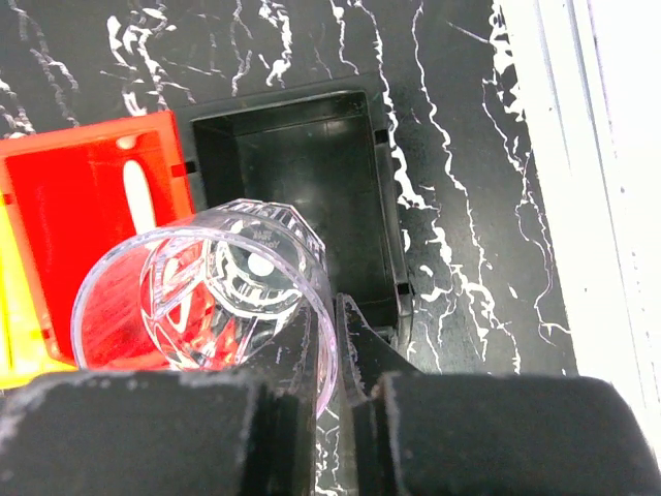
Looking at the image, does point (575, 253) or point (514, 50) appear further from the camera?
point (575, 253)

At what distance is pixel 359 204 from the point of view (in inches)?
12.20

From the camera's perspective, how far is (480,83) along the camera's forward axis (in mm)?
290

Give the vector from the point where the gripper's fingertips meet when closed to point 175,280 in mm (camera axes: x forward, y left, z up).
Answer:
(11, 61, 8)

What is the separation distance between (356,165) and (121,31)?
20.4 centimetres

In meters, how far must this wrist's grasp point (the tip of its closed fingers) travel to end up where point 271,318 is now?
0.041

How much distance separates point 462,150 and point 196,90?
205mm

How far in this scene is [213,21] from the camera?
0.295 metres

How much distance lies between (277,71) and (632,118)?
0.284m

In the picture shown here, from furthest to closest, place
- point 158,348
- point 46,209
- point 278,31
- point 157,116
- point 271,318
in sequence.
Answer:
1. point 278,31
2. point 46,209
3. point 157,116
4. point 271,318
5. point 158,348

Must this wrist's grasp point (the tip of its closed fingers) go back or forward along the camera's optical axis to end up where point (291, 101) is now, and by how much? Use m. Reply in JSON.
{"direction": "forward", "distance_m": 0.074}

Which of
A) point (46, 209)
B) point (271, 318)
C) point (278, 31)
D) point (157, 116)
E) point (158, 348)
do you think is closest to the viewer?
point (158, 348)

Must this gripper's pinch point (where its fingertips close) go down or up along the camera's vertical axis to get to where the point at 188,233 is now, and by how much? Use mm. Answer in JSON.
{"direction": "up", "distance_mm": 25}

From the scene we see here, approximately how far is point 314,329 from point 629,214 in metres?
0.351

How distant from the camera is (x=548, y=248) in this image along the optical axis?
0.307 meters

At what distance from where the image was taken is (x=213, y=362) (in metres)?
0.164

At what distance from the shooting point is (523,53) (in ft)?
0.935

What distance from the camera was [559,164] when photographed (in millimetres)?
296

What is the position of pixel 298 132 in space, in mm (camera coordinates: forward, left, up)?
(303, 27, 89)

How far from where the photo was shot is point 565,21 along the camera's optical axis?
30.2 cm

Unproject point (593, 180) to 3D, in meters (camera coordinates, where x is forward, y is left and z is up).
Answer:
(0.339, -0.219, 0.061)

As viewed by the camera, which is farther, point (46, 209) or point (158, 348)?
point (46, 209)

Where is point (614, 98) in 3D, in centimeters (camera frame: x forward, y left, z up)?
(32.0, -22.3, 12.3)

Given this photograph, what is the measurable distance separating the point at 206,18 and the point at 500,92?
0.728 feet

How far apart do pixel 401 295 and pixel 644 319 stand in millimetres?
269

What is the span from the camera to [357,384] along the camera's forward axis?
0.233ft

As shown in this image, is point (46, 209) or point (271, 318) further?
point (46, 209)
